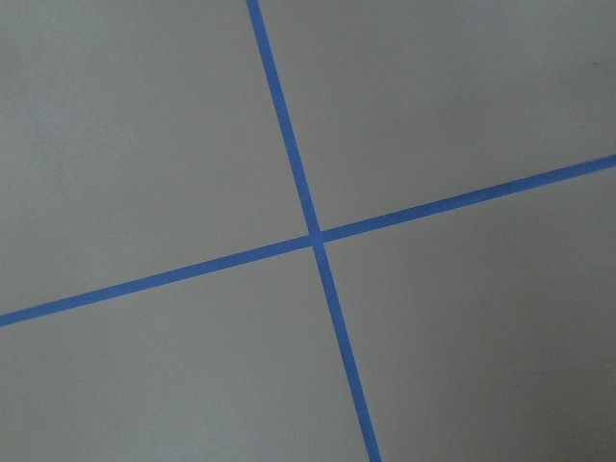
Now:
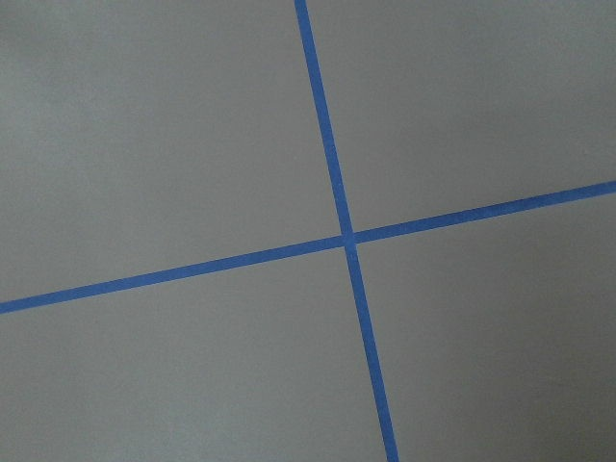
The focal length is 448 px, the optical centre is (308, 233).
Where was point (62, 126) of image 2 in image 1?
[17, 141]
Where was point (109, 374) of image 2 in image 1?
[81, 392]
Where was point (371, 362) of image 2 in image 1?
[346, 362]
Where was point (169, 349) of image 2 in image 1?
[141, 362]
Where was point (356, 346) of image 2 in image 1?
[331, 347]
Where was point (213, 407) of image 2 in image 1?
[189, 419]
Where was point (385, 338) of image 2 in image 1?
[359, 337]
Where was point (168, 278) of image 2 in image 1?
[135, 290]
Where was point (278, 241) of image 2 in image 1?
[245, 244]
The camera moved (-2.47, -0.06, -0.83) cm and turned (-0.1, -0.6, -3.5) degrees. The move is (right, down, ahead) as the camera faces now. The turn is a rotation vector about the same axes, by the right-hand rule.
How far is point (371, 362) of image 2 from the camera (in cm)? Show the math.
Same point in image 1: (346, 362)
Lens distortion: small
Corrected for the turn = (346, 362) rotated by (0.1, 0.6, 3.5) degrees = (343, 363)
Disparity in x = 343 − 371 = -28 px
Pixels from centre = 343 − 308 = 35 px
Depth = (focal length × move right − pixels from centre × move ahead) / disparity = (448 × (-2.47) − 35 × (-0.83)) / (-28) = (-1106.56 − (-29.05)) / (-28) = -1077.51 / (-28) = 38.5 cm
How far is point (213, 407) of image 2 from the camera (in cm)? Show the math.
Same point in image 1: (189, 419)
Lens distortion: small
Corrected for the turn = (189, 419) rotated by (0.1, 0.6, 3.5) degrees = (183, 410)
Disparity in x = 183 − 213 = -30 px
Pixels from centre = 183 − 308 = -125 px
Depth = (focal length × move right − pixels from centre × move ahead) / disparity = (448 × (-2.47) − (-125) × (-0.83)) / (-30) = (-1106.56 − 103.75) / (-30) = -1210.31 / (-30) = 40.3 cm
